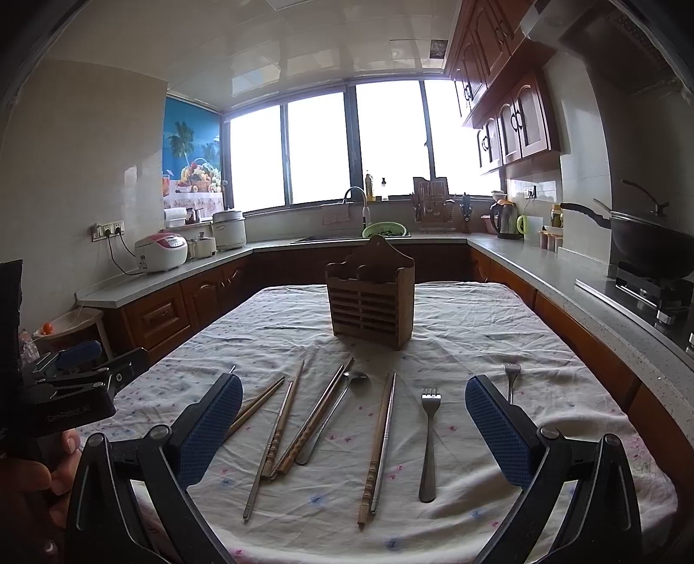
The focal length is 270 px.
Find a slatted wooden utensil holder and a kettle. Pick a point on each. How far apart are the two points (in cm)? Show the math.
Slatted wooden utensil holder: at (370, 300), depth ≈ 45.1 cm
Kettle: at (505, 219), depth ≈ 143.2 cm
Difference across the image ≈ 105.6 cm
Depth difference = 143.2 - 45.1 = 98.1 cm
Straight-line distance = √(difference across the image² + depth difference²) = √(105.6² + 98.1²) = 144.1 cm
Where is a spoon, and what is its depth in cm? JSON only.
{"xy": [312, 446], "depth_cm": 25.5}
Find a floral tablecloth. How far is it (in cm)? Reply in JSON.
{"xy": [469, 330], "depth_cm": 48.4}
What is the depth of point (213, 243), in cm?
161.2
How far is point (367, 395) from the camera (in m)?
0.339
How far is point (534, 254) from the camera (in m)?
0.922
